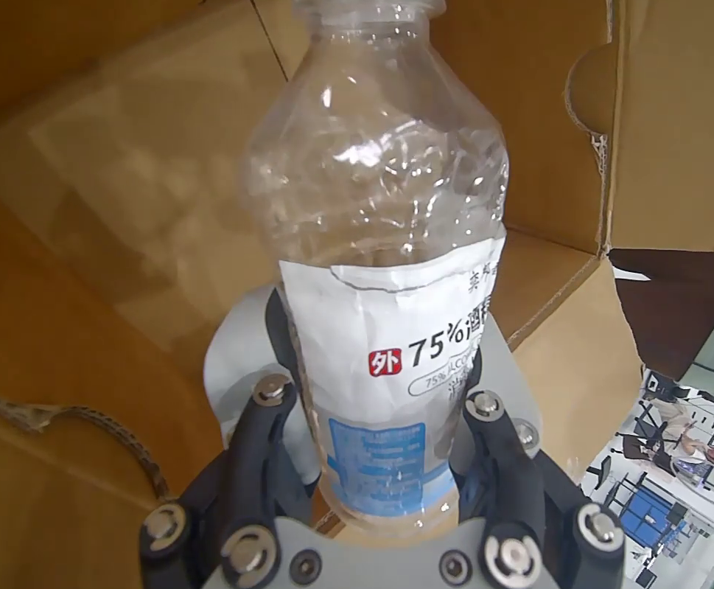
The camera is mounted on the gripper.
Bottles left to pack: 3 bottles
**Question:** Out of the bottle @ column 382, row 207 and the spot at column 665, row 171, which one is the farther away?
**Answer:** The spot at column 665, row 171 is the more distant one.

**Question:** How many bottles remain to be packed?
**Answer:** There are 3 bottles left to pack.

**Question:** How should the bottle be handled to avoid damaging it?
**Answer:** The bottle should be held upright with gentle, even pressure, as its thin plastic walls could be crushed.

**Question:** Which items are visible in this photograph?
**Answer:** The photograph shows a clear plastic bottle with a label, a robotic gripper, a cardboard box, and part of a room in the background.

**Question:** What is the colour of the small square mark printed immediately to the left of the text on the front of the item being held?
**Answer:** Red

